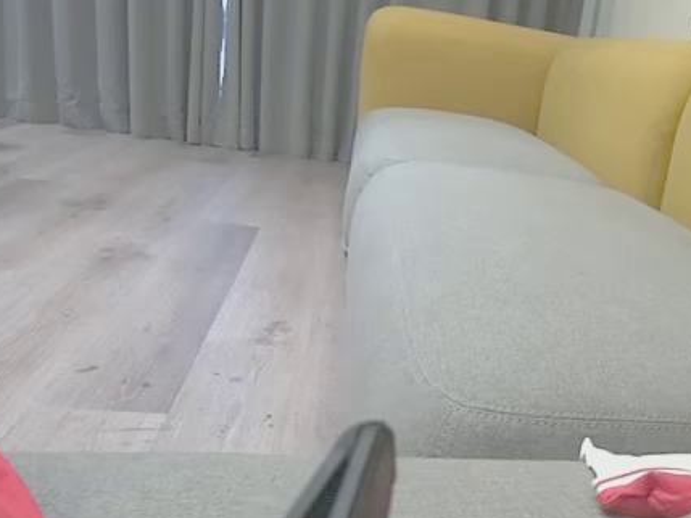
[request] If I'm looking through this camera, how far away is the spot at pixel <475, 197> in meters? Tell me briefly.
[reply] Its depth is about 1.2 m.
[request] If I'm looking through this camera, how far away is the spot at pixel <245, 515> in meters? Tell me briefly.
[reply] Its depth is about 0.3 m.
[request] If I'm looking through this camera, how far away is the spot at pixel <216, 190> in meters? Tell me briefly.
[reply] Its depth is about 2.8 m.
[request] If I'm looking through this camera, how far away is the spot at pixel <649, 216> in meters? Tell me briefly.
[reply] Its depth is about 1.3 m.
[request] If I'm looking through this camera, how far away is the spot at pixel <184, 34> in meters? Tell me briefly.
[reply] Its depth is about 3.6 m.
[request] If I'm looking through this camera, how far away is the spot at pixel <273, 84> in meters? Tell me briefly.
[reply] Its depth is about 3.6 m.
